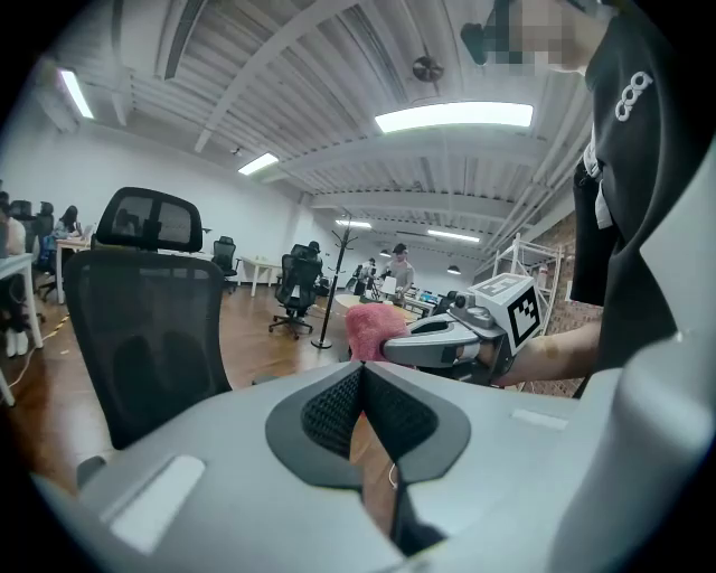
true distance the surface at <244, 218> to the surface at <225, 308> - 2.2m
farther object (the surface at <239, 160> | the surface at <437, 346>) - the surface at <239, 160>
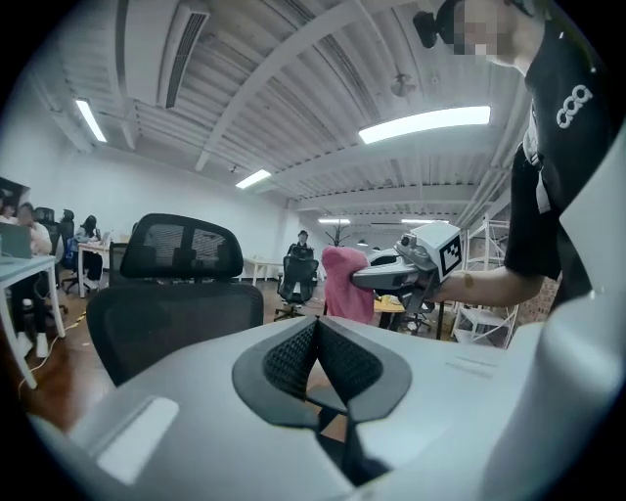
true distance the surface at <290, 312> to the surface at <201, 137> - 3.6m
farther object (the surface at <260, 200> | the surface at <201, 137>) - the surface at <260, 200>
